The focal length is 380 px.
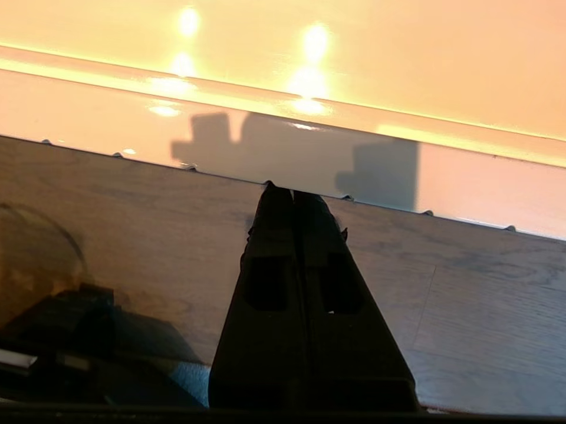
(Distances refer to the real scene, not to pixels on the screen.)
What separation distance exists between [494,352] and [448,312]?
0.089 metres

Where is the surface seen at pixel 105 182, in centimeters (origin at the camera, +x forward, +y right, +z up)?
(52.7, -25.6, 4.3)

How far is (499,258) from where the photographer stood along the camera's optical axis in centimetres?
52.9

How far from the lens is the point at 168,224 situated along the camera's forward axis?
0.536 meters

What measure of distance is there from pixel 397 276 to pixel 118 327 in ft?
1.391

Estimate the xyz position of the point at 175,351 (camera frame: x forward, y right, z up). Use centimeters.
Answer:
(57.1, -16.6, -21.5)

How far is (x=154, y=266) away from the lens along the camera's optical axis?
0.549 metres

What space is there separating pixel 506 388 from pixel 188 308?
1.554ft

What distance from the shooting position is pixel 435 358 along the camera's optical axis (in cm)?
55.6

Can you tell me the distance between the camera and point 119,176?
525 millimetres

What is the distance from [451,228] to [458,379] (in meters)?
0.224

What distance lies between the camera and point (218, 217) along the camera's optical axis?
532mm

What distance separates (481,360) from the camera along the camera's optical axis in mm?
555

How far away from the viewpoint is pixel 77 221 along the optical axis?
538 mm

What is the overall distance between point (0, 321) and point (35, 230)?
0.563 feet

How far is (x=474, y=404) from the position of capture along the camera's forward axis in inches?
22.43

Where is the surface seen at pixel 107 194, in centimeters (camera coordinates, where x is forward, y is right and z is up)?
(52.9, -25.6, 2.6)

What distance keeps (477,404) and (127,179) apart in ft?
1.989
